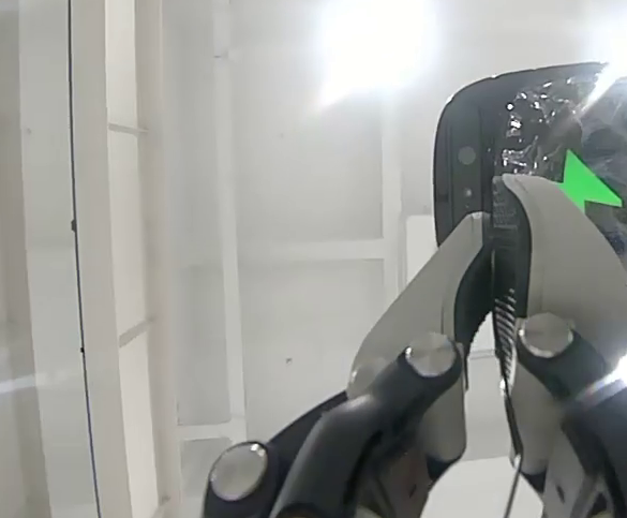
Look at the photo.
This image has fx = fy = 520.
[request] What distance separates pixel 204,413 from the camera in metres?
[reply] 7.24 meters
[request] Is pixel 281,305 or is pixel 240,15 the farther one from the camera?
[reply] pixel 281,305
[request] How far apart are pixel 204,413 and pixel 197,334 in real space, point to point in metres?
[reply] 1.05 meters
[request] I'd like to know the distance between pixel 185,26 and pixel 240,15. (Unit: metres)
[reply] 0.61 meters
